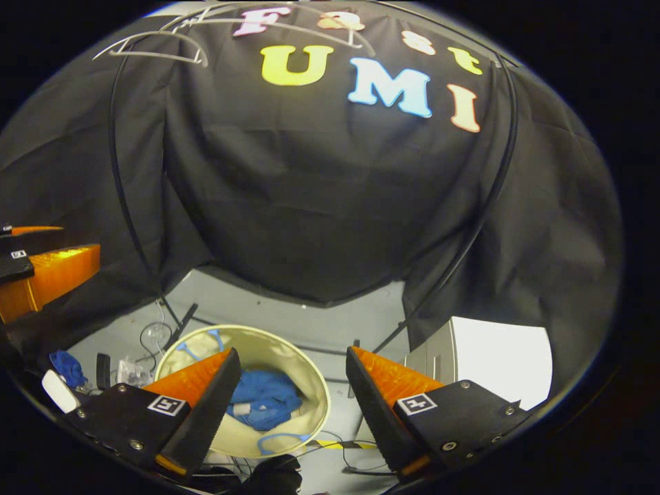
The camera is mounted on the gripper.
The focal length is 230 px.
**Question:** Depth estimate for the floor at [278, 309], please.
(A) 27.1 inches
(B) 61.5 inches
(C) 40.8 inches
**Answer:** (C)

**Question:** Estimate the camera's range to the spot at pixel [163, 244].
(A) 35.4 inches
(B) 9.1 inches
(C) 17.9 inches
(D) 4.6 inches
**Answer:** (A)

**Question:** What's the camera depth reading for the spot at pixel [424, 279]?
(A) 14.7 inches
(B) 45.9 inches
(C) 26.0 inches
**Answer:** (B)

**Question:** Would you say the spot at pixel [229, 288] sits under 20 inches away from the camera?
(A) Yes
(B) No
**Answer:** (B)

